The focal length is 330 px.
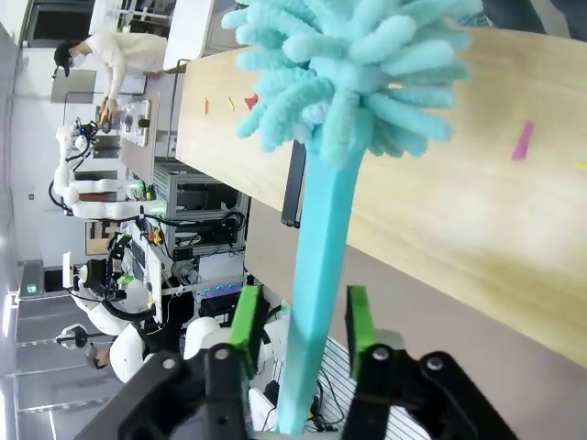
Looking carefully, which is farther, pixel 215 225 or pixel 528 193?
pixel 215 225

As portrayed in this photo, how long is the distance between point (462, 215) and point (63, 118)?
641.3 cm

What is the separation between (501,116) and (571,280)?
116 mm

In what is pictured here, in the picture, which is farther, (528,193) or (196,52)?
(196,52)

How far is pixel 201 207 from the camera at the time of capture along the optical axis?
7.911ft

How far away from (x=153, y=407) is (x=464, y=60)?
10.38 inches

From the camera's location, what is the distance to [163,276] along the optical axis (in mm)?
2323

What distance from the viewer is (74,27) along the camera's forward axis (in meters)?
3.821

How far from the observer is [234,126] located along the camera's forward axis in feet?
1.448

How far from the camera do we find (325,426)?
1065mm

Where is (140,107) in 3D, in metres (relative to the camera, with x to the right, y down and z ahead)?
(-1.027, -0.800, 1.968)

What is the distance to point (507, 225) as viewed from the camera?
18.7cm

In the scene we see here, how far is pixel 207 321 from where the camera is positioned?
0.944 meters

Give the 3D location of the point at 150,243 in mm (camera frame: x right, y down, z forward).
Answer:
(-1110, 130, 2415)

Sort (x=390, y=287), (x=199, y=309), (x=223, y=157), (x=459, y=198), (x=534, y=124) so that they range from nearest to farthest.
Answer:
(x=534, y=124), (x=459, y=198), (x=223, y=157), (x=390, y=287), (x=199, y=309)

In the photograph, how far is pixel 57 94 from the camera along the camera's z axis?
4.435m

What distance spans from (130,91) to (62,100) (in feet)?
4.253

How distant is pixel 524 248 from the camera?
178 mm

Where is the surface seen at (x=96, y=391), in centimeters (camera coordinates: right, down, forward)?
(-226.5, 190.2, 300.3)

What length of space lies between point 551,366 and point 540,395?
6.2 cm

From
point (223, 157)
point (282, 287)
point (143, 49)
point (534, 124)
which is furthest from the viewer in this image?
point (143, 49)

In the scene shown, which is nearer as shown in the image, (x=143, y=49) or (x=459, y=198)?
(x=459, y=198)

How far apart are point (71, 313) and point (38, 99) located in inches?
145.31
